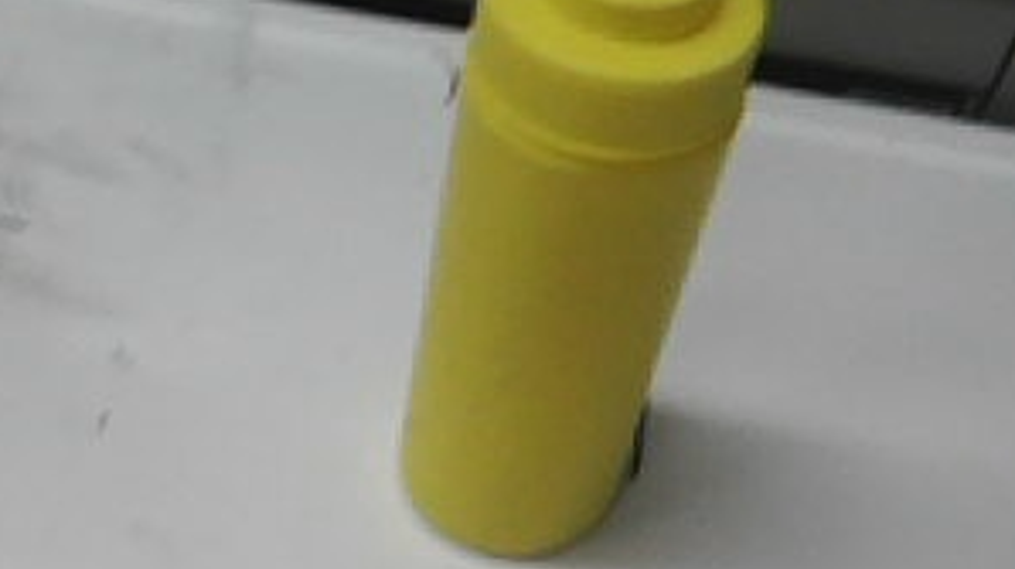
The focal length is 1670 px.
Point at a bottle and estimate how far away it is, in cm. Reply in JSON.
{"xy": [618, 25], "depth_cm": 33.4}
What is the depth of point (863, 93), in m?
0.601
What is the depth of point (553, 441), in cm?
42.1
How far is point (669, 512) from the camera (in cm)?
47.8
